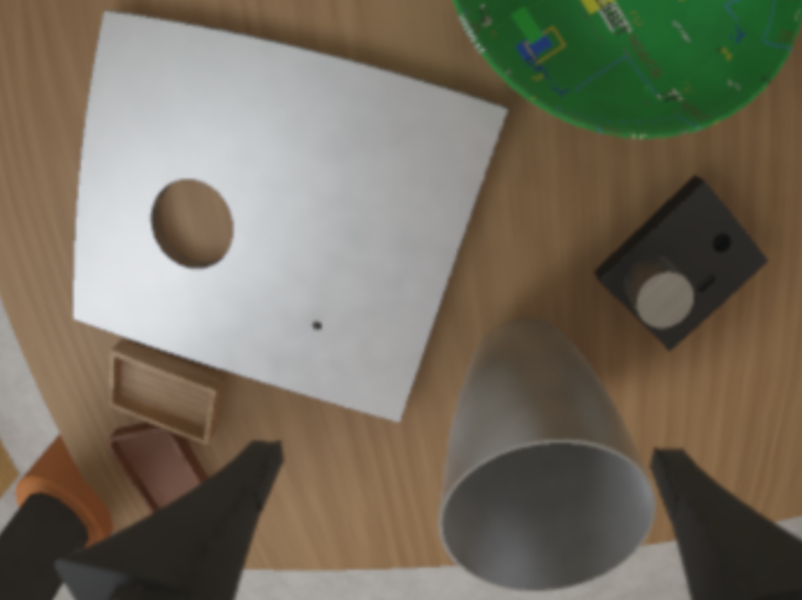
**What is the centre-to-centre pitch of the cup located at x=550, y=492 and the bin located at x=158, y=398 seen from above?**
222 mm

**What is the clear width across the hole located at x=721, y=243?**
11 mm

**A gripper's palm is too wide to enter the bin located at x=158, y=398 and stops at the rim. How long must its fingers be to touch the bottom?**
12 mm

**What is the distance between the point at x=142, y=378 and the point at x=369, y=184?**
197 mm

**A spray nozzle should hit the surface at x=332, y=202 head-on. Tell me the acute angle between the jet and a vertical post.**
0°

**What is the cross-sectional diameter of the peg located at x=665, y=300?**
28 mm

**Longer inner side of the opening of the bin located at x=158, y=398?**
67 mm

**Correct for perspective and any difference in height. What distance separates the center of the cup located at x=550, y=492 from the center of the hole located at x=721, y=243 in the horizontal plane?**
126 mm

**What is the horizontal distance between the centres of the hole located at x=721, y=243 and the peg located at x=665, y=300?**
42 mm

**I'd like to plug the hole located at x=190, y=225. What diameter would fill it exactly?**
51 mm

